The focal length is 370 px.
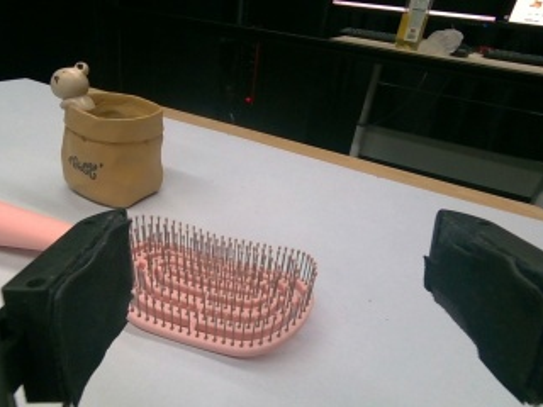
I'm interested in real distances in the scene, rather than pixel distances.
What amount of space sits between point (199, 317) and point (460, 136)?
1822 millimetres

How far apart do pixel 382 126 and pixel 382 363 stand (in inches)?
67.37

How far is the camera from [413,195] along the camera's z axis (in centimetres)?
40.5

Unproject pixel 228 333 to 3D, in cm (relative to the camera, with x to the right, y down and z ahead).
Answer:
(-2.3, 6.7, 19.0)

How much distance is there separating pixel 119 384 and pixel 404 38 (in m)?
1.301

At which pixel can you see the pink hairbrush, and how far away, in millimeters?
(216,284), 210 millimeters

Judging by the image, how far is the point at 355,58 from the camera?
1.138 meters

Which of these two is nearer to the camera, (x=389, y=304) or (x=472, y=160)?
(x=389, y=304)

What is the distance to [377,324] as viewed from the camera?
9.03 inches

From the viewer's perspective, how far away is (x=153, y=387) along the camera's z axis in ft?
0.558

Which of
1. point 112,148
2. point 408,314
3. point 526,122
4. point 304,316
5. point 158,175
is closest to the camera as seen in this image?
point 304,316

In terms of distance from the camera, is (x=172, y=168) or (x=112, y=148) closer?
(x=112, y=148)

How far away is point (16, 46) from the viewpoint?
117.9 centimetres

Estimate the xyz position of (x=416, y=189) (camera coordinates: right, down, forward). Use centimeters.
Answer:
(16.1, -1.6, 42.1)

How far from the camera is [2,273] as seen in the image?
215mm

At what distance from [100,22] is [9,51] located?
364 millimetres

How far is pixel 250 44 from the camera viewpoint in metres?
1.860

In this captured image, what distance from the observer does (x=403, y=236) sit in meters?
0.328
